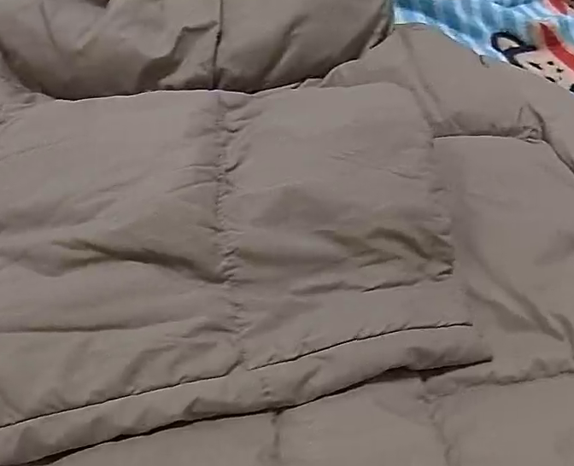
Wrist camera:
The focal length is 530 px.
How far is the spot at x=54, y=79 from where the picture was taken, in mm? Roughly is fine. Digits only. 231
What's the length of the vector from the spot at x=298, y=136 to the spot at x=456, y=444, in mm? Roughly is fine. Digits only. 136
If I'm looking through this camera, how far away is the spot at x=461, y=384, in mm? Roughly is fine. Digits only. 171
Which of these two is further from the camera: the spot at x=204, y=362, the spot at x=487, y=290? spot at x=487, y=290
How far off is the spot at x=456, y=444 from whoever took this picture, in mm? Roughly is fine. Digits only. 156
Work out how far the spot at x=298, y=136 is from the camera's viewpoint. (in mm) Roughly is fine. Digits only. 220
